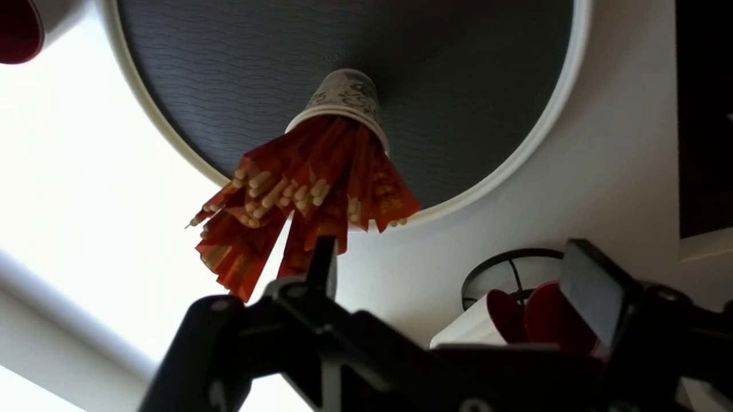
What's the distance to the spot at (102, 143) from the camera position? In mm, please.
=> 513 mm
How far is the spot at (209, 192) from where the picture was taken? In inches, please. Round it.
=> 22 in
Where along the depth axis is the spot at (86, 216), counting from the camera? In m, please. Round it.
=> 0.60 m
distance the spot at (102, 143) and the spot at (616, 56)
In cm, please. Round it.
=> 58 cm
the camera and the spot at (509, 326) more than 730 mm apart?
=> no
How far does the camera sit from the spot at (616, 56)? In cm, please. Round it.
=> 41 cm
